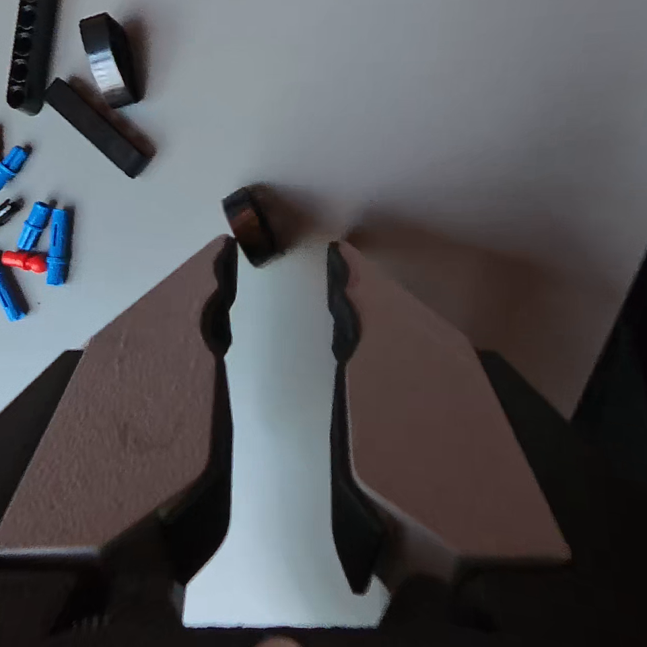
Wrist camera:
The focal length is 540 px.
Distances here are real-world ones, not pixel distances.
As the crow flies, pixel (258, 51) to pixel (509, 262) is 3.7 in.
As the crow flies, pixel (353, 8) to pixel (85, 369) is 4.9 in.
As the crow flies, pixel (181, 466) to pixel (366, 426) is 1.1 in.
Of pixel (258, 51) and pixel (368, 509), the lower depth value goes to pixel (368, 509).
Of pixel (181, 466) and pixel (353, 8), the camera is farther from pixel (353, 8).
